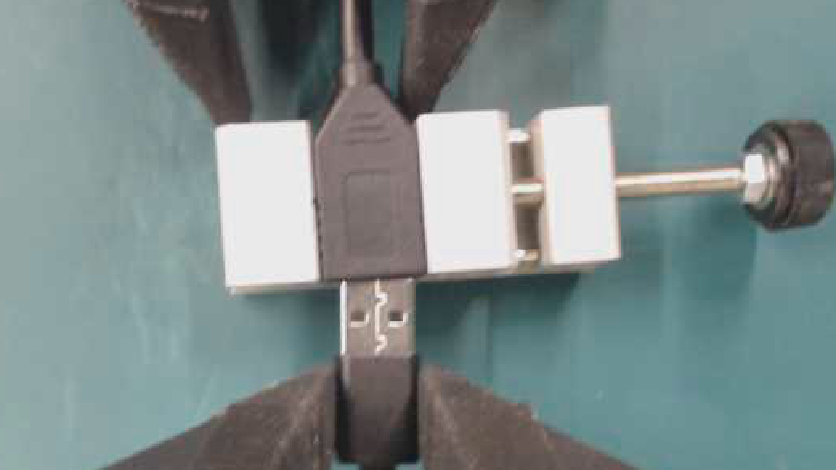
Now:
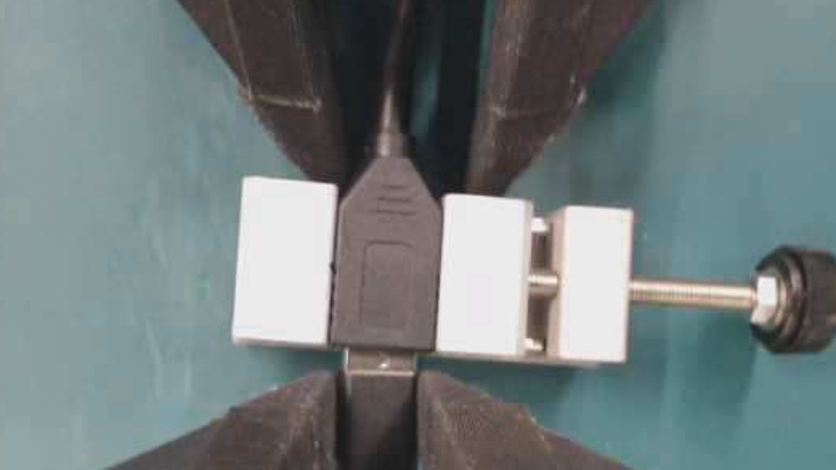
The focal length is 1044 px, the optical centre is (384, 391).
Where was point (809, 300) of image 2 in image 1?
[798, 171]
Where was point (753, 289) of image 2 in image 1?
[741, 169]
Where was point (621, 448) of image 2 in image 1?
[625, 351]
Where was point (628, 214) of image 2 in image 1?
[604, 110]
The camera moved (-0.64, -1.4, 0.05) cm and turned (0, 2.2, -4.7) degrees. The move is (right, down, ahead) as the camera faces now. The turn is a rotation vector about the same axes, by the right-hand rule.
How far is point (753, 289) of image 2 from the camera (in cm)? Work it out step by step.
Same point in image 1: (741, 169)
Lens distortion: small
Without the rotation = (741, 169) rotated by (0, -2.2, 4.7) degrees = (714, 200)
Parallax in y = 200 - 289 = -89 px
Pixels from centre = 200 - 391 = -191 px
Depth = (focal length * move down - pixels from centre * move ahead) / parallax = (1044 * (-1.4) - (-191) * 0.05) / (-89) = (-1461.6 - (-9.55)) / (-89) = -1452.05 / (-89) = 16.3 cm
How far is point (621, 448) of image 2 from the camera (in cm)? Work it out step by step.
Same point in image 1: (625, 351)
Lens distortion: small
Without the rotation = (625, 351) rotated by (0, -2.2, 4.7) degrees = (586, 369)
Parallax in y = 369 - 448 = -79 px
Pixels from centre = 369 - 391 = -22 px
Depth = (focal length * move down - pixels from centre * move ahead) / parallax = (1044 * (-1.4) - (-22) * 0.05) / (-79) = (-1461.6 - (-1.1)) / (-79) = -1460.5 / (-79) = 18.5 cm
